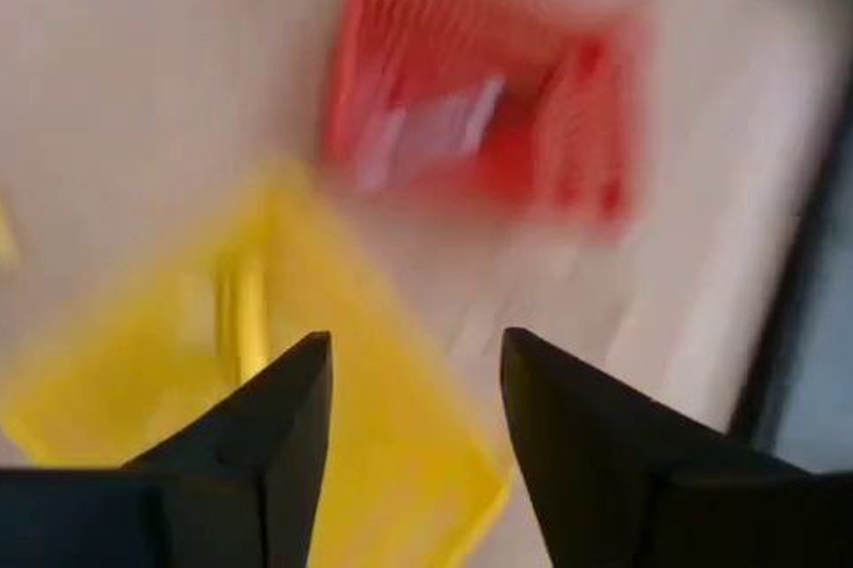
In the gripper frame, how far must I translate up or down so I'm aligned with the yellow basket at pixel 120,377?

down by 6.8 cm

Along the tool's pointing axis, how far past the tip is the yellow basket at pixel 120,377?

approx. 9.6 cm

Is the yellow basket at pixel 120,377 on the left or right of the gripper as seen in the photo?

left

